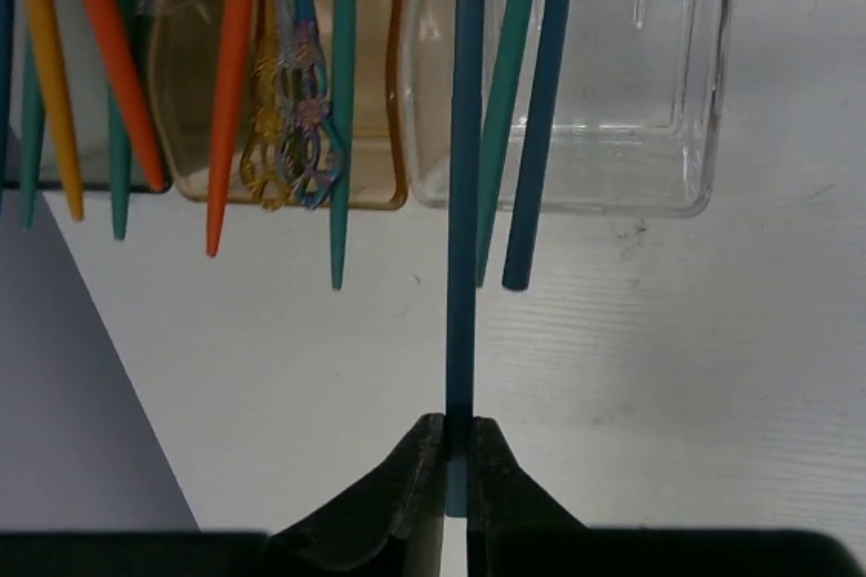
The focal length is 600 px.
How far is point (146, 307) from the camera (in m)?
0.317
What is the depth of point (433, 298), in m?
0.264
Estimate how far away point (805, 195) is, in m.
0.201
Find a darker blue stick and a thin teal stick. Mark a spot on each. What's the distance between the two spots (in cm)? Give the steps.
Darker blue stick: at (527, 206), depth ≈ 15.7 cm
Thin teal stick: at (33, 106), depth ≈ 19.9 cm
Difference across the image ≈ 16.9 cm
Depth difference = 19.9 − 15.7 = 4.2 cm
Total distance = √(difference across the image² + depth difference²) = √(16.9² + 4.2²) = 17.4 cm
